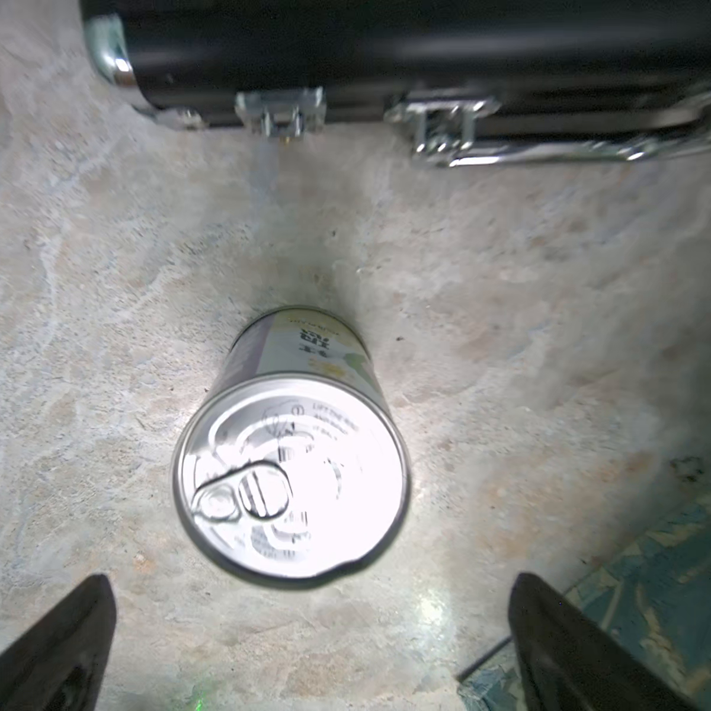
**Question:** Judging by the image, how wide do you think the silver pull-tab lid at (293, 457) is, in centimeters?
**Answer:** around 7.2 centimeters

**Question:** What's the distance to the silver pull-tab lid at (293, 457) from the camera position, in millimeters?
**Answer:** around 122 millimeters

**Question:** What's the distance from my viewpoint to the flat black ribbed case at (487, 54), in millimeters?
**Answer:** around 106 millimeters

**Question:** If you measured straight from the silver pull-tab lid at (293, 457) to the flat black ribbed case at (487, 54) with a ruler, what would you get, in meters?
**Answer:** around 0.118 meters

